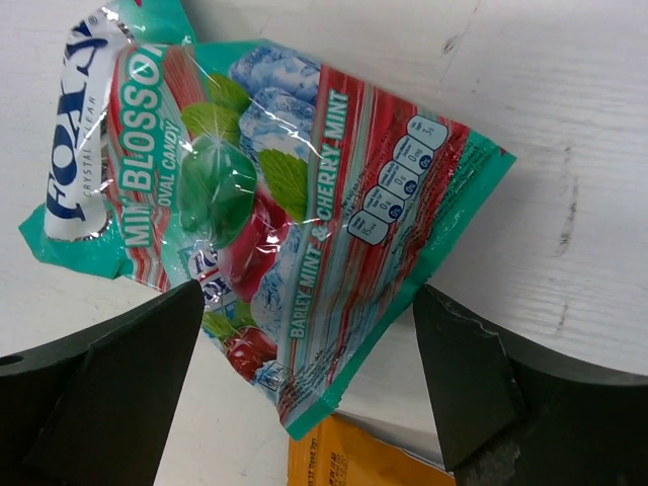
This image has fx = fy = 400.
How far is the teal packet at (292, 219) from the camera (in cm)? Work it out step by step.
Physical span ≈ 12.7 cm
Opposite edges: (89, 76), (410, 302)
Apparent span = sqrt((410 - 89)^2 + (302 - 76)^2) = 393 px
Depth = focal length * physical span / apparent span = 400 * 12.7 / 393 = 12.9 cm
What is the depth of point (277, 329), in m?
0.15
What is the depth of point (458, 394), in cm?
10.3
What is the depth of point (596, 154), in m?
0.12
